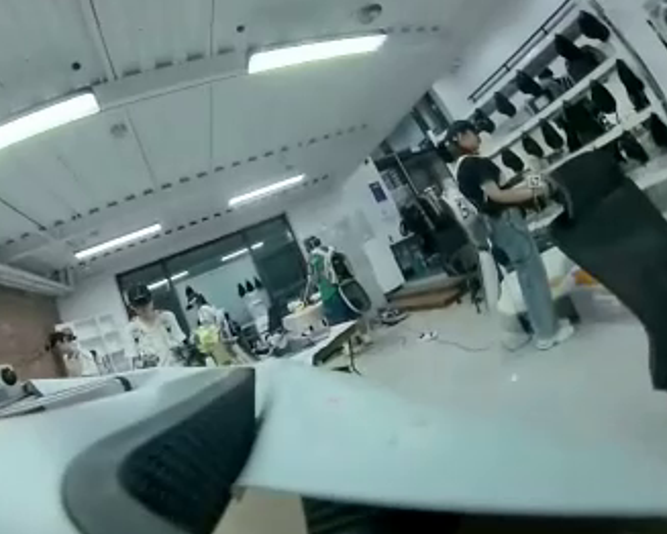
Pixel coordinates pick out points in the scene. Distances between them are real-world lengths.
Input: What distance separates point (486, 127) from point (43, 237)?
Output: 5.02 m
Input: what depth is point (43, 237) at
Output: 2.68 m
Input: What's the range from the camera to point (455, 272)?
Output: 3.65 m
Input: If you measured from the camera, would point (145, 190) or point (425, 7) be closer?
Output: point (425, 7)
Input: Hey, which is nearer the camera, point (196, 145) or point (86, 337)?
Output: point (196, 145)
